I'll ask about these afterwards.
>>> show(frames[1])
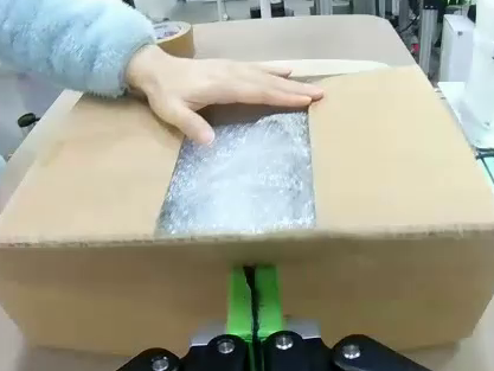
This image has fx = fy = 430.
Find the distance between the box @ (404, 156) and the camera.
0.297 metres
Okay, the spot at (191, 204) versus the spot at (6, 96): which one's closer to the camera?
The spot at (191, 204)
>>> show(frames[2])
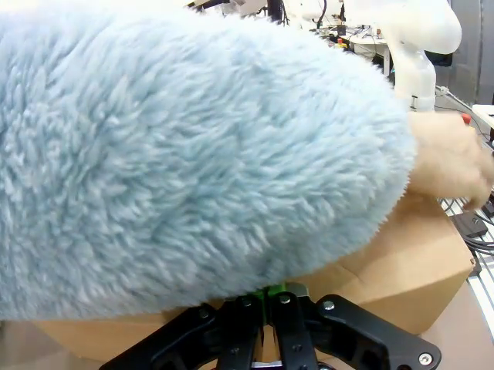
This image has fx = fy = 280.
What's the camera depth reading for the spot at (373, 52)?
1.877 metres
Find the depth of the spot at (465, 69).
2.413 metres
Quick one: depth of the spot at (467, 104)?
2.577 metres
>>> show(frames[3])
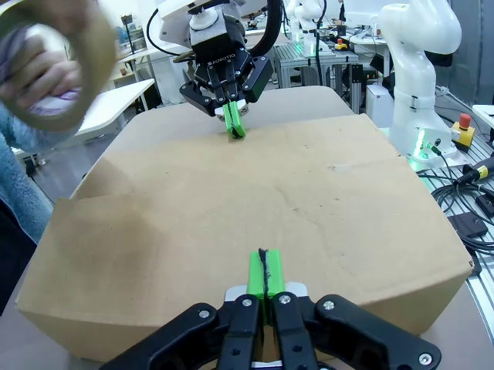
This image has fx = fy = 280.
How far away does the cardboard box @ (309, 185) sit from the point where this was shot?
0.227 metres
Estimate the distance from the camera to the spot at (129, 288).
0.166 metres
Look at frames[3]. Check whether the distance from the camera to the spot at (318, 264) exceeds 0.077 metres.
Yes
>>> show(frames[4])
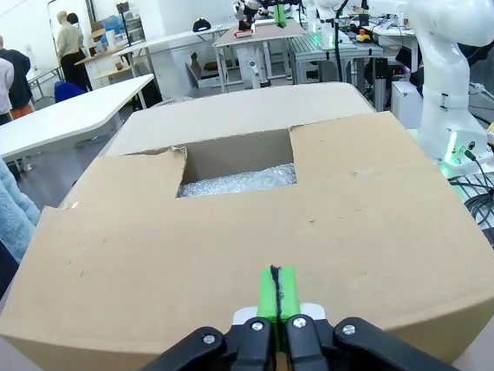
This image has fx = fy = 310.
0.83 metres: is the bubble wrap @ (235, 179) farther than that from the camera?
No
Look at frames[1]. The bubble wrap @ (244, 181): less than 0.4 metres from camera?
Yes
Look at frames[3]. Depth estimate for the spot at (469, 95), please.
2.497 metres
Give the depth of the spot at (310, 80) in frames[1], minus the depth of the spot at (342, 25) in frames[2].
-1.551 metres
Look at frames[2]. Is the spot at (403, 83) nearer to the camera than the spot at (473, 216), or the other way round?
The spot at (473, 216)
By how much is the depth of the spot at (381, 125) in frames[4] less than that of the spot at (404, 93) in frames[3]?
0.266 metres
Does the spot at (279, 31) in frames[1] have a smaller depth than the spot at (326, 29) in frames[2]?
Yes
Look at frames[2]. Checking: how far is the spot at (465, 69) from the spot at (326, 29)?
1.982 metres
